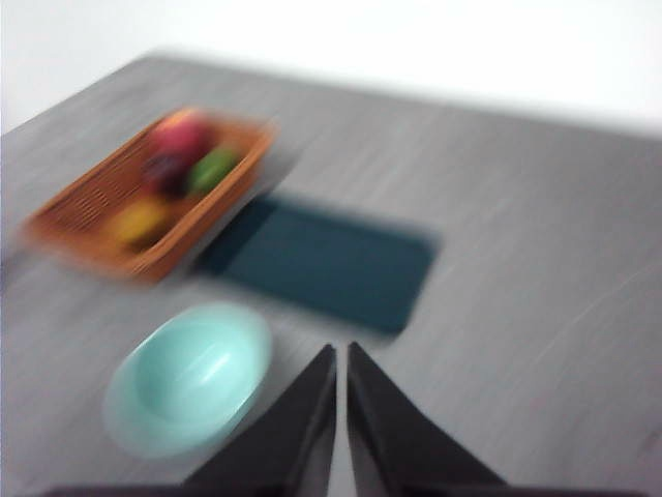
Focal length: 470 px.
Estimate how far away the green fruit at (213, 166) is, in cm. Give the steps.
Real size ≈ 8.3 cm
Edges: (188, 192), (230, 150)
Size in the image = √((230 - 188)² + (192 - 150)²) = 59 px
Distance from the camera = focal length · real size / size in the image = 470 · 8.3 / 59 = 66.1 cm
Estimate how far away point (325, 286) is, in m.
0.536
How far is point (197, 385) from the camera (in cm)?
44.4
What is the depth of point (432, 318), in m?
0.499
